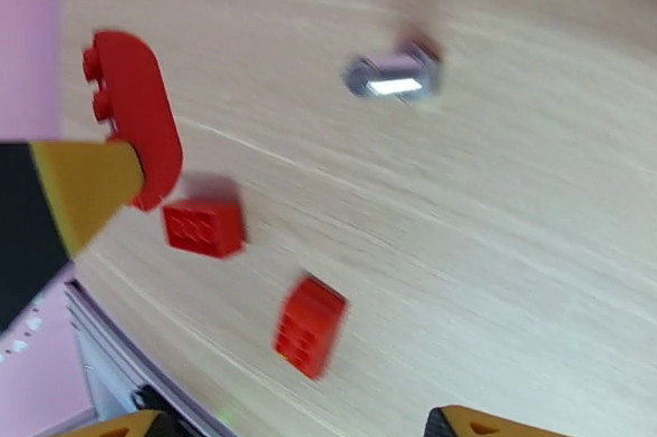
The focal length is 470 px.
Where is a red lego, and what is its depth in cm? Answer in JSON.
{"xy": [312, 312], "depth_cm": 26.1}
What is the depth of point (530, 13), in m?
0.157
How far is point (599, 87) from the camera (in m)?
0.146
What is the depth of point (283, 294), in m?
0.295
